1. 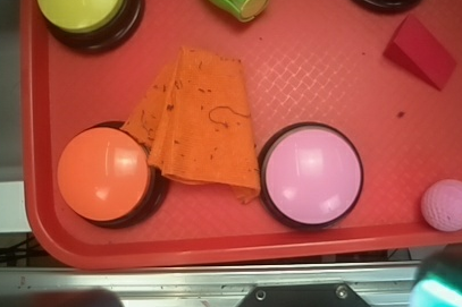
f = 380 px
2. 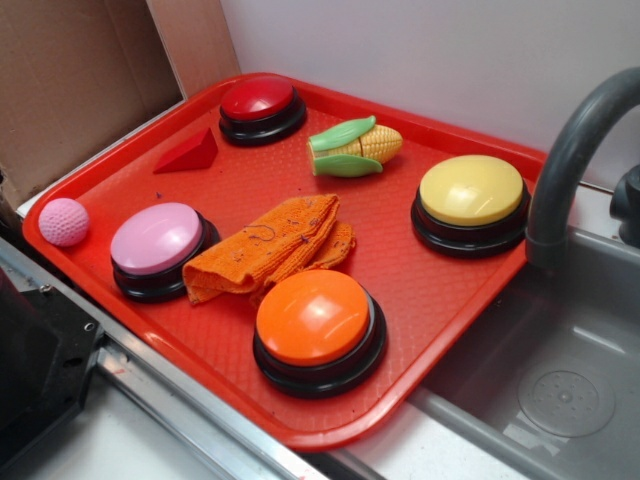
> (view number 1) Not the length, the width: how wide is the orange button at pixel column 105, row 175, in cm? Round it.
7 centimeters
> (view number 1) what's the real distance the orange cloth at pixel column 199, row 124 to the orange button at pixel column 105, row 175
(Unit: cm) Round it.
8 centimeters
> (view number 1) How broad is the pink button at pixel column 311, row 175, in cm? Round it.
7 centimeters
